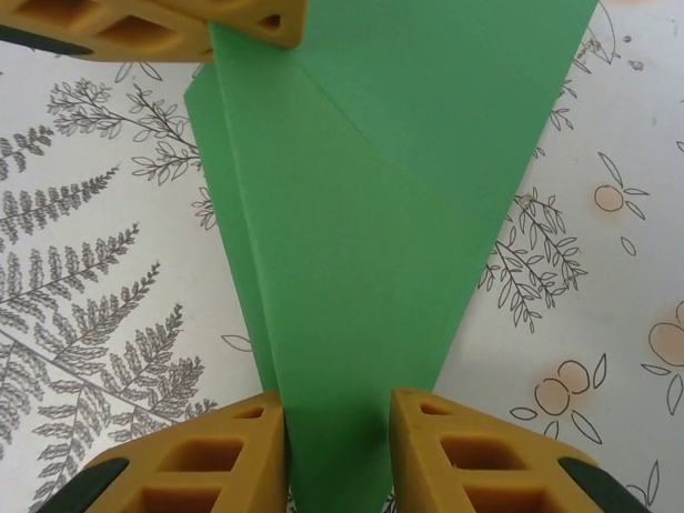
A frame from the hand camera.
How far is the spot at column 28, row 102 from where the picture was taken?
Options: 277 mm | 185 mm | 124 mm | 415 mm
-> 124 mm
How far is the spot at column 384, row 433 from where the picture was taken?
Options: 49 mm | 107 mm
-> 107 mm
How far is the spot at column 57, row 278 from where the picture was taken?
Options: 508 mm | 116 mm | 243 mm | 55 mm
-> 116 mm
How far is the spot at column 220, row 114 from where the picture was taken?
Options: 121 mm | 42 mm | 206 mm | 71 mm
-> 121 mm
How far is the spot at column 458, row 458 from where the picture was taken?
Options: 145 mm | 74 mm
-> 74 mm
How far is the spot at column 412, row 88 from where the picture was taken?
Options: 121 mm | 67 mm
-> 121 mm
